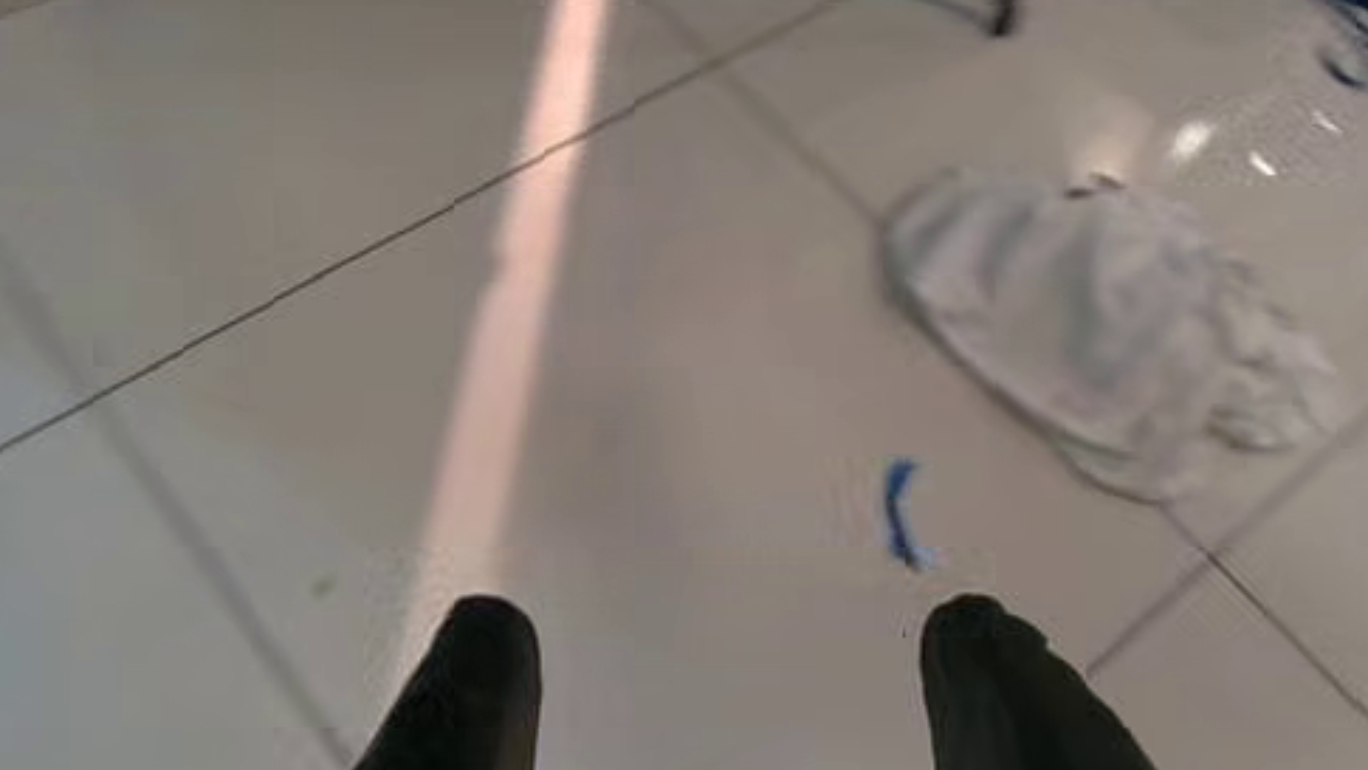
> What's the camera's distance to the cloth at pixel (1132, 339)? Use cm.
84.4
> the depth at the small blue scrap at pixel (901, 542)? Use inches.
31.7
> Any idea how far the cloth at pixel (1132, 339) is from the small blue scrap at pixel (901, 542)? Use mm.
239
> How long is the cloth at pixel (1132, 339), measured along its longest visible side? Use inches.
12.2
